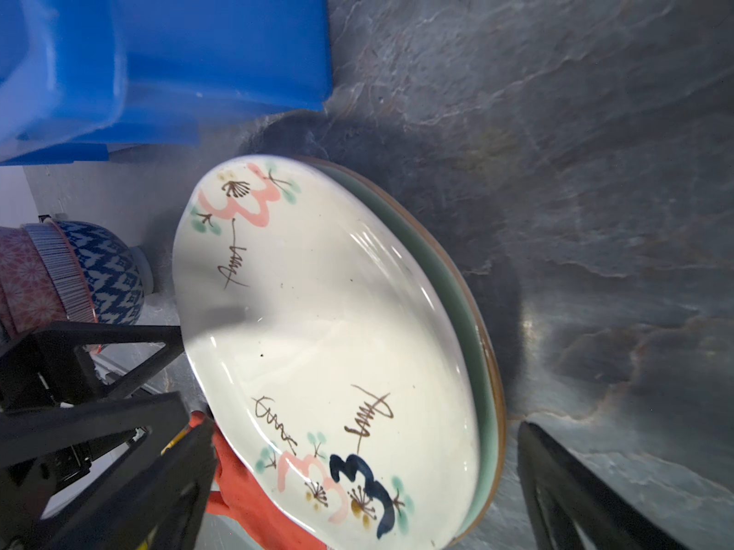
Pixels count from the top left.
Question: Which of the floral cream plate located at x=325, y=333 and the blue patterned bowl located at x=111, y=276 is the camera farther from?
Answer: blue patterned bowl

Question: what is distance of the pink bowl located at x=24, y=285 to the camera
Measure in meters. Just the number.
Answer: 0.216

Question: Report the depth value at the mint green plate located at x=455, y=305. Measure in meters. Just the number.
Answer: 0.102

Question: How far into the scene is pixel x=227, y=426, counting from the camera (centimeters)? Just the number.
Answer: 22.3

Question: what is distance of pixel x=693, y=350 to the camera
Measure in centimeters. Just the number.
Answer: 9.2

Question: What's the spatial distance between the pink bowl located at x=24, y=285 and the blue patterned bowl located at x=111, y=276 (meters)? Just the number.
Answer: 0.049

